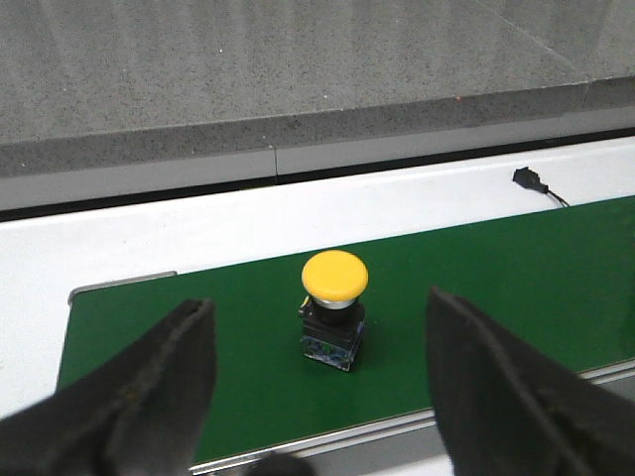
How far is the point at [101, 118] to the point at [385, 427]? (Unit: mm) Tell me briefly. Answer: The 3D distance between the point at [101, 118] and the point at [385, 427] comes to 411 millimetres.
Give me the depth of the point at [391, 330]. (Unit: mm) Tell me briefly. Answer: The point at [391, 330] has a depth from the camera of 340 millimetres.
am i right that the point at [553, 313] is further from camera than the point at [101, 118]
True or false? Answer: false
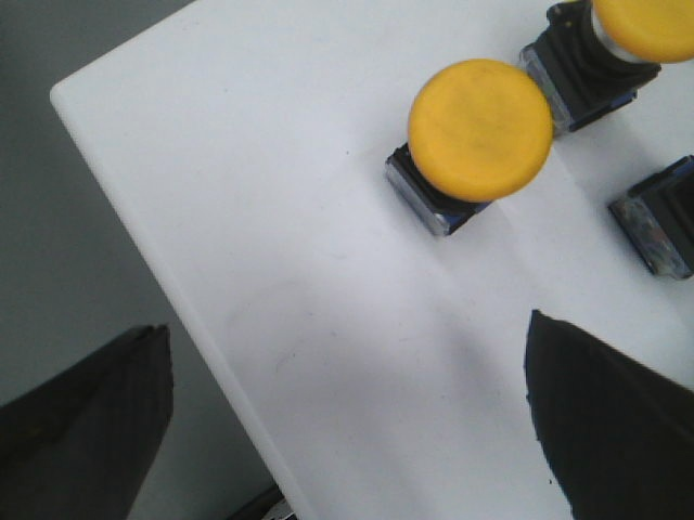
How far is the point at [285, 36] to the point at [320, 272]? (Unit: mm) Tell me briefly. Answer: The 3D distance between the point at [285, 36] and the point at [320, 272] comes to 99 millimetres.
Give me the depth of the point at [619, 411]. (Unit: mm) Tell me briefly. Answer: The point at [619, 411] has a depth from the camera of 81 millimetres.
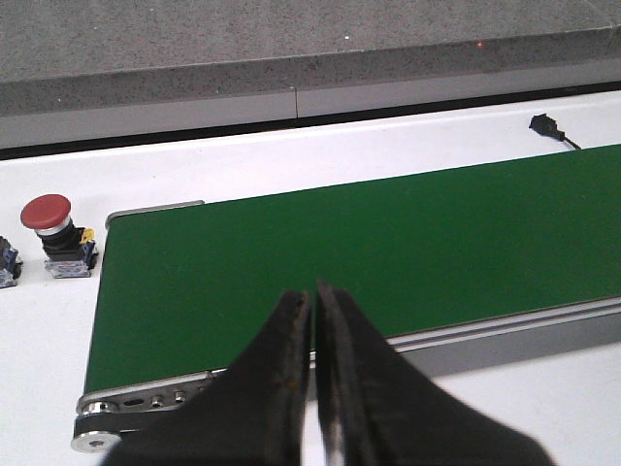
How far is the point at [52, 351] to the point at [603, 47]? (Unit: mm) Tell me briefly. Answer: The 3D distance between the point at [52, 351] and the point at [603, 47] comes to 660 millimetres.
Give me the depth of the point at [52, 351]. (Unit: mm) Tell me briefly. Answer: The point at [52, 351] has a depth from the camera of 384 millimetres.
